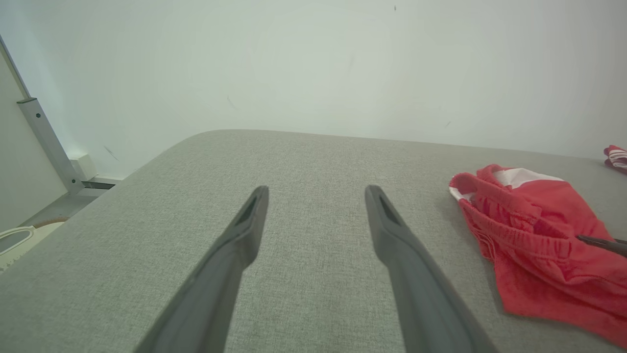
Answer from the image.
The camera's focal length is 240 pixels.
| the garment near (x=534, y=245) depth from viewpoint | 7.3 in |
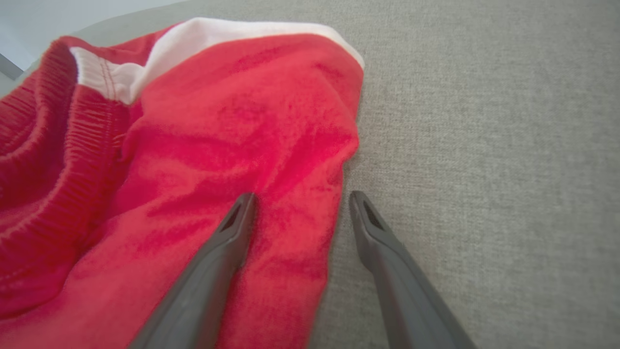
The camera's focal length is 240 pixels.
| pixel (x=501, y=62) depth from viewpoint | 4.4 in |
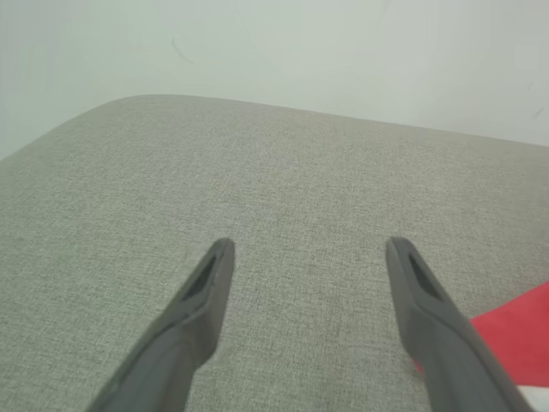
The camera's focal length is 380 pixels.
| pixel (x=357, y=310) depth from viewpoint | 8.2 in |
